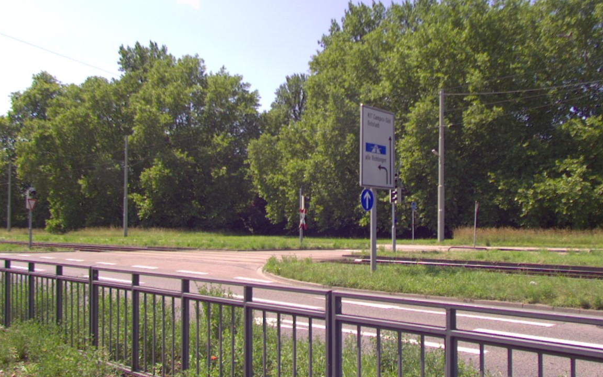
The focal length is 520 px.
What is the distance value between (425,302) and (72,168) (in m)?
66.7

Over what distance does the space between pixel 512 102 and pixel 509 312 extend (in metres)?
42.6

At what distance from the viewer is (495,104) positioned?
4310 cm

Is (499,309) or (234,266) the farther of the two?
(234,266)

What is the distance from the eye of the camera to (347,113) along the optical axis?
49236 millimetres

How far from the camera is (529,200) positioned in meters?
37.7

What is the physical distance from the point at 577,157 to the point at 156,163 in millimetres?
44586

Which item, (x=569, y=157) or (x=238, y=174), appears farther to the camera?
(x=238, y=174)

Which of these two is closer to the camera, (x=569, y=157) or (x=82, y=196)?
(x=569, y=157)

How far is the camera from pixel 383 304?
35.7 feet

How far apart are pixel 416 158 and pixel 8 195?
56.5 metres

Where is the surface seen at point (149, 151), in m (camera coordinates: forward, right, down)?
(64.74, -18.88, -4.43)

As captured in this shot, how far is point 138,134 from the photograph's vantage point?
218 feet

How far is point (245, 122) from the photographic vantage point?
241ft

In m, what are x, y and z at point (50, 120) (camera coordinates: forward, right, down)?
(72.95, -35.13, -9.24)

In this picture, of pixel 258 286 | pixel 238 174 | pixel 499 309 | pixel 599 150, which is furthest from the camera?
pixel 238 174

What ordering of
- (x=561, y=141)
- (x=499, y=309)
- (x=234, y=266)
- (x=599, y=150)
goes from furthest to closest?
(x=561, y=141) > (x=599, y=150) > (x=234, y=266) > (x=499, y=309)

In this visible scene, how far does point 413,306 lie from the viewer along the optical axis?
10601 millimetres

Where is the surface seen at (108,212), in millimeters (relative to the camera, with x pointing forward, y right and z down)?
(65917, -24616, 2968)

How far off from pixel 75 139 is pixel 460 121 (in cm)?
4753

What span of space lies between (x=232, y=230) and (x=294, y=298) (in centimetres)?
5956

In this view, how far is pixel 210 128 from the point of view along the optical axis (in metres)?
69.0

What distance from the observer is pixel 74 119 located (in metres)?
65.8
